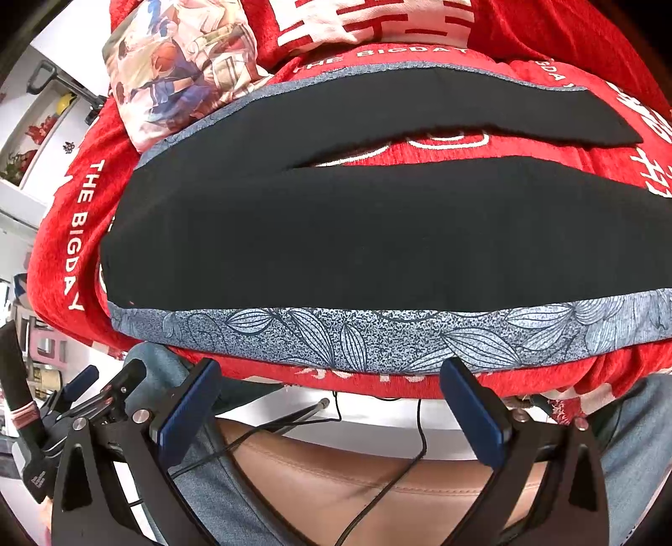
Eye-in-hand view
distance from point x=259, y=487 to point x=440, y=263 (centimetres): 25.8
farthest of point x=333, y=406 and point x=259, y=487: point x=333, y=406
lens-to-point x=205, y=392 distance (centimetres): 9.4
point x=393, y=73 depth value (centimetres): 22.1
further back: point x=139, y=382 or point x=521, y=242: point x=139, y=382
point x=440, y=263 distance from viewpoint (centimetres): 15.4
